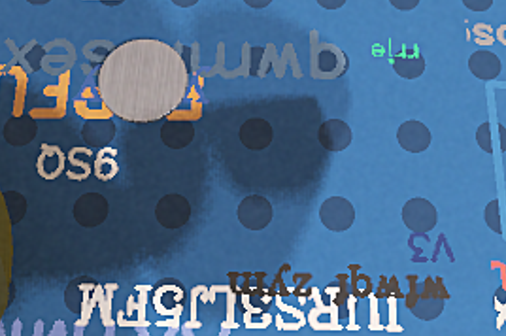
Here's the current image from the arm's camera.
- Tell me how far into the scene the coin at [142, 82] sits, measured from the camera. (Unit: centimeters) Tell me briefly.
- Estimated at 18.1 cm.
- What's the horizontal offset of the coin at [142, 82] from the tool tip in this view, in centimeters? Tell me briefly.
- Approximately 3.6 cm left.
